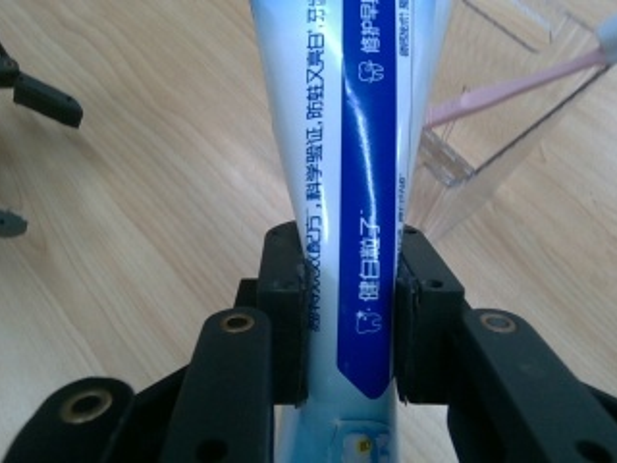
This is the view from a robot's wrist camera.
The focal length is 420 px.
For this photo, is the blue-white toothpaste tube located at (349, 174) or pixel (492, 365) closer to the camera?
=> Pixel (492, 365) is the nearer one.
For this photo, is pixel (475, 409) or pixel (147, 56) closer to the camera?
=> Pixel (475, 409) is the nearer one.
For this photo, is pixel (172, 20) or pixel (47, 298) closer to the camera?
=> Pixel (47, 298) is the nearer one.
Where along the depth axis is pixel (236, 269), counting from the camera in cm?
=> Looks like 26.3 centimetres.
